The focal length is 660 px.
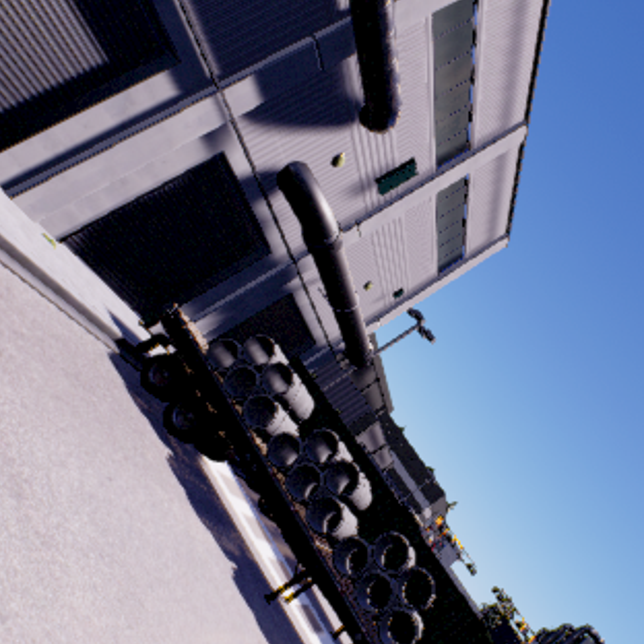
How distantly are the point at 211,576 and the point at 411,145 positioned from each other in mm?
14521

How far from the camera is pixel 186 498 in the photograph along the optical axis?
13966 millimetres

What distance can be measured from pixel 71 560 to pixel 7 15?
967 centimetres

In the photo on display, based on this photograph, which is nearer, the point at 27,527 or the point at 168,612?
the point at 27,527

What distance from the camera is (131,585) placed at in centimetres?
876

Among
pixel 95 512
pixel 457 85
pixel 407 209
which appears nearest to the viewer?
pixel 95 512

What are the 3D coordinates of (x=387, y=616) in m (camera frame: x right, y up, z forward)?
(1.50, -6.24, 13.98)

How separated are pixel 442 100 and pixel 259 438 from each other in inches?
463

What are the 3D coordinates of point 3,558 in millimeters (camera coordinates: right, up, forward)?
(-2772, -2136, 6606)

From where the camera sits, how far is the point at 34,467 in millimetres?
8451

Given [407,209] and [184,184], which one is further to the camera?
[407,209]

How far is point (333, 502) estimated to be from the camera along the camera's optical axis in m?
15.5

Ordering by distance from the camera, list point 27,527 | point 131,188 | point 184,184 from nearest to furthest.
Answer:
point 27,527 → point 131,188 → point 184,184

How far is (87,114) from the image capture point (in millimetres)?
14649

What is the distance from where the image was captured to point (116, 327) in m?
16.9

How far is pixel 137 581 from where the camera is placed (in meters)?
9.02

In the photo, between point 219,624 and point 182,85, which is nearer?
point 219,624

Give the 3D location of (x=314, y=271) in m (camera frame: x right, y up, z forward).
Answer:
(-0.01, 1.83, 24.24)

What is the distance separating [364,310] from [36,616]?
76.3 feet

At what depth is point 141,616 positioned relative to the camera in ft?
27.7

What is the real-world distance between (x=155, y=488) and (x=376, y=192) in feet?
43.3

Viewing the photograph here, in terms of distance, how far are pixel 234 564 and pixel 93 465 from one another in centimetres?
496

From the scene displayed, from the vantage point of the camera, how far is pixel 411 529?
19.8 meters
